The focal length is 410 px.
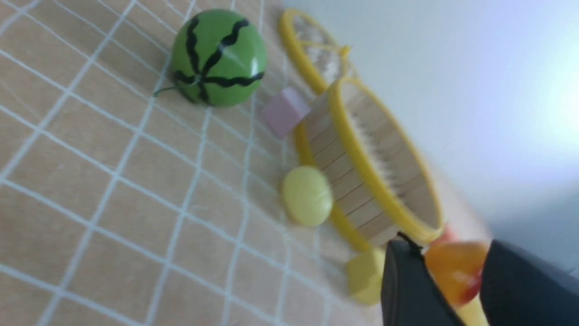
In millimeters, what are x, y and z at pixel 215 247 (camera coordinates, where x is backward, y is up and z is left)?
(-294, -57, 55)

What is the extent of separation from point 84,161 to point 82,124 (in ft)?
0.09

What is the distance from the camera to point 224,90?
320mm

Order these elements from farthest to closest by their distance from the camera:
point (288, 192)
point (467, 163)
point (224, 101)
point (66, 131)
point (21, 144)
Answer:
point (467, 163), point (288, 192), point (224, 101), point (66, 131), point (21, 144)

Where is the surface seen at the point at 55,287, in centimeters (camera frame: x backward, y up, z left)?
(-18.8, -5.5, 10.9)

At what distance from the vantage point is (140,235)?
0.24 m

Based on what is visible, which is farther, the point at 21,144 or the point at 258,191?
the point at 258,191

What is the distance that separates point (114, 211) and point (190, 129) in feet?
0.40

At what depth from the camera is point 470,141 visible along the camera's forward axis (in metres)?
0.94

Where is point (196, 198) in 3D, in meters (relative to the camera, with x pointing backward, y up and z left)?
(-0.304, -0.022, 0.071)

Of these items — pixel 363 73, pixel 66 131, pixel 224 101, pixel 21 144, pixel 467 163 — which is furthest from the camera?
pixel 467 163

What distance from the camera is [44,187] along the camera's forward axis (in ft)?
0.69

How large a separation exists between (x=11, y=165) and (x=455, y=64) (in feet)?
2.63

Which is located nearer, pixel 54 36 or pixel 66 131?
pixel 66 131

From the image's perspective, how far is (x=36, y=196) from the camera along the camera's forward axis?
203mm

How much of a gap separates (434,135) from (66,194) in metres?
0.84

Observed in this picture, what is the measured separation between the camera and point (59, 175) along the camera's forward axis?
219 mm

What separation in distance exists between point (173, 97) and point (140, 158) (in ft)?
0.29

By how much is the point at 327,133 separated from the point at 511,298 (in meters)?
0.30

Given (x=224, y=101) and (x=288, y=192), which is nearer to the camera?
(x=224, y=101)

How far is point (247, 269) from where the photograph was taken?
1.025ft

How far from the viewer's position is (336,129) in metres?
0.39

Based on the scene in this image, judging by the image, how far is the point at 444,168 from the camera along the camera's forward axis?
3.243 ft
